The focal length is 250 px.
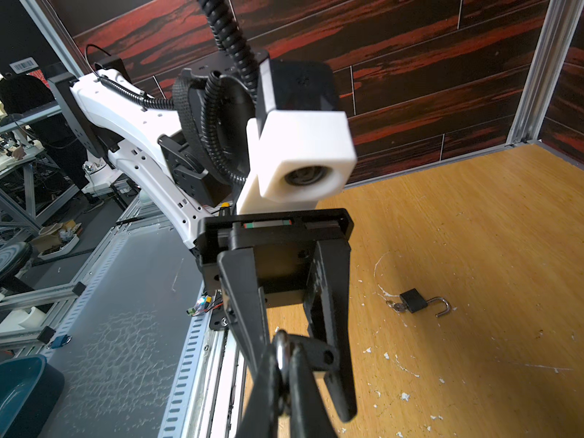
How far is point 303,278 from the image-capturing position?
6.77 inches

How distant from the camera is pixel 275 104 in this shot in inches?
3.26

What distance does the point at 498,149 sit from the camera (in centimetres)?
64.5

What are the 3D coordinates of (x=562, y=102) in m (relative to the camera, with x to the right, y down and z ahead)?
(0.607, -0.247, 0.573)

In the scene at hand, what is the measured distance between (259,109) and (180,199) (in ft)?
1.160

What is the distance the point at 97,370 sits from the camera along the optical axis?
1.541 feet

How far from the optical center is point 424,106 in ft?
2.085

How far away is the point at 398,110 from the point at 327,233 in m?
0.607

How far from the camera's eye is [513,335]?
1.163 ft

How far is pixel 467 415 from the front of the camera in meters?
0.308

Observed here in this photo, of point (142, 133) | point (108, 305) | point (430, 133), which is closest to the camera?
point (142, 133)

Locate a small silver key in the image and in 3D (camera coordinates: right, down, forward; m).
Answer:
(394, 306), at (0.170, 0.137, 0.422)

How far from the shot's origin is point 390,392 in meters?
0.343

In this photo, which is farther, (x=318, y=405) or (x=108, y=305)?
(x=108, y=305)

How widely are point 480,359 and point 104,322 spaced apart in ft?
2.372

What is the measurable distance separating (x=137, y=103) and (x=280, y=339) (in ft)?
0.992

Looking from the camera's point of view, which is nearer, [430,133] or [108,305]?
[108,305]

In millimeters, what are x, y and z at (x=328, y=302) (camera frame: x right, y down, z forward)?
(19, 42, 133)
